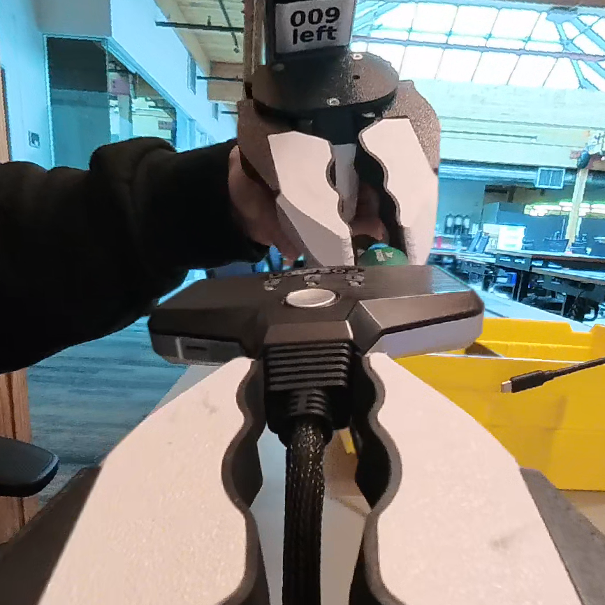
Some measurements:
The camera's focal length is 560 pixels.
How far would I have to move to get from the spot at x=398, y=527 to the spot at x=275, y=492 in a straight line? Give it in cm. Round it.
Roughly 31 centimetres.
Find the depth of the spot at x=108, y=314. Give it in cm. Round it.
Maybe 41 centimetres.
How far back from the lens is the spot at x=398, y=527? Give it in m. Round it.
Roughly 0.08 metres from the viewpoint.
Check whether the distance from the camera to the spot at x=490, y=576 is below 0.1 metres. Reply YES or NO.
YES
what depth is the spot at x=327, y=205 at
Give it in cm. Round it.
Close to 25 centimetres.
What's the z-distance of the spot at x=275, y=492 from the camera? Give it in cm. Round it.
Depth: 37 centimetres.
